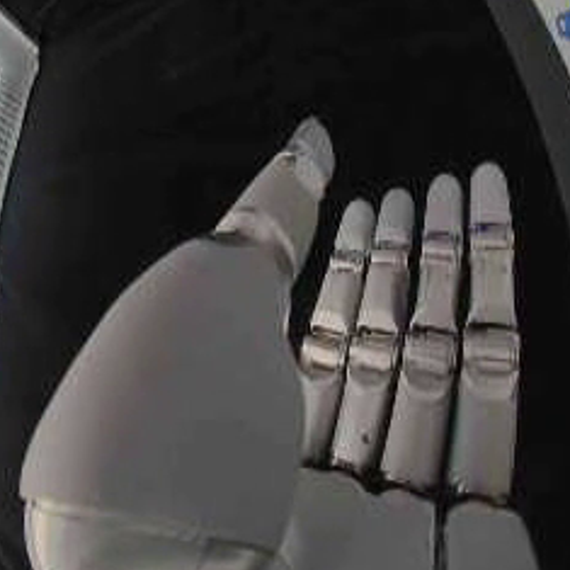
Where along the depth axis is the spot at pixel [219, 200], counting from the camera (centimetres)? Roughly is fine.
Roughly 68cm from the viewpoint.
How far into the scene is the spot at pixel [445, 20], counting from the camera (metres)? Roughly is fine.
Its depth is about 0.56m.
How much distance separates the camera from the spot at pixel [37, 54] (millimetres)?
That's 1192mm.
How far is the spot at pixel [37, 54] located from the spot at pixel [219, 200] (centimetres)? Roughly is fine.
I get 143cm.
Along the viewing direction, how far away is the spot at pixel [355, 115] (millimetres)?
Looks like 613mm.
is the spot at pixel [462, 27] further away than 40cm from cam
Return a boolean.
true
